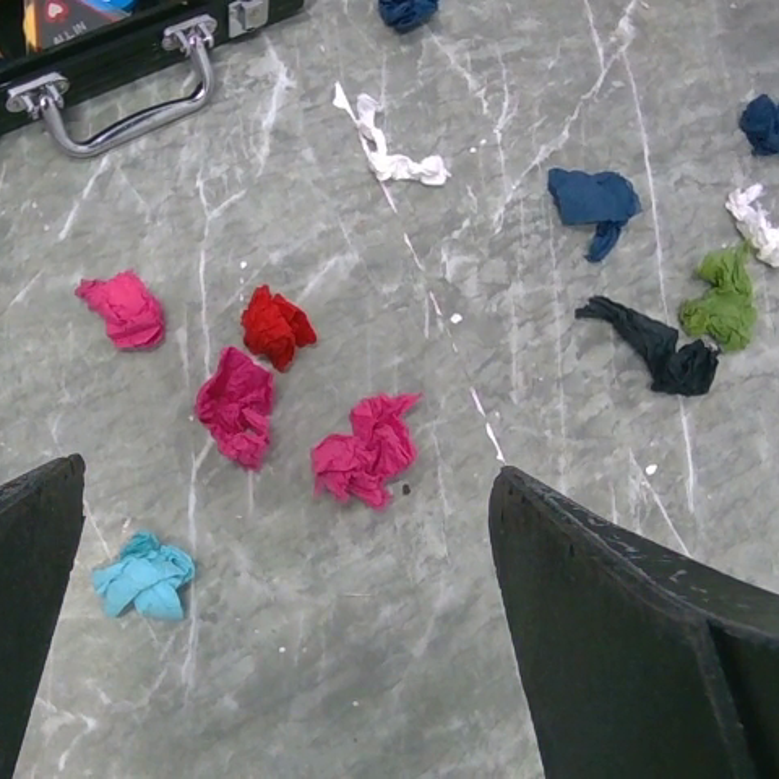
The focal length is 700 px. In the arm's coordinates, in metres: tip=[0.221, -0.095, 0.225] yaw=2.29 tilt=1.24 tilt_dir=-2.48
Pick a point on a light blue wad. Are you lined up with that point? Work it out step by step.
Light blue wad: pixel (145, 578)
Where the gripper would land, going straight down: (229, 573)
Offset right in the picture: about -0.040 m
Offset up in the picture: about -0.005 m
Picture right, in the arm's axes = (cos(yaw), sin(yaw)) = (cos(2.29), sin(2.29)) = (-0.659, 0.752)
Picture up, in the arm's axes = (-sin(yaw), cos(yaw)) = (-0.752, -0.659)
Move = offset right * picture right + offset up * picture up = -0.040 * (-0.659, 0.752) + (-0.005) * (-0.752, -0.659) = (0.030, -0.027) m
Target = tip + move = (0.221, -0.095) + (0.030, -0.027) = (0.251, -0.122) m
Length of the move = sqrt(0.030^2 + (-0.027)^2) = 0.040 m
Lined up (within 0.02 m)? 0.040 >= 0.02, so no
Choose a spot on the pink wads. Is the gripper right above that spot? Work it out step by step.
Pink wads: pixel (364, 453)
Where the gripper would land, going straight down: (229, 573)
Offset right in the picture: about 0.064 m
Offset up in the picture: about 0.060 m
Picture right, in the arm's axes = (cos(yaw), sin(yaw)) = (cos(2.29), sin(2.29)) = (-0.659, 0.752)
Picture up, in the arm's axes = (-sin(yaw), cos(yaw)) = (-0.752, -0.659)
Move = offset right * picture right + offset up * picture up = 0.064 * (-0.659, 0.752) + 0.060 * (-0.752, -0.659) = (-0.087, 0.009) m
Target = tip + move = (0.221, -0.095) + (-0.087, 0.009) = (0.134, -0.086) m
Length of the move = sqrt((-0.087)^2 + 0.009^2) = 0.087 m
Lined up (within 0.02 m)? 0.087 >= 0.02, so no
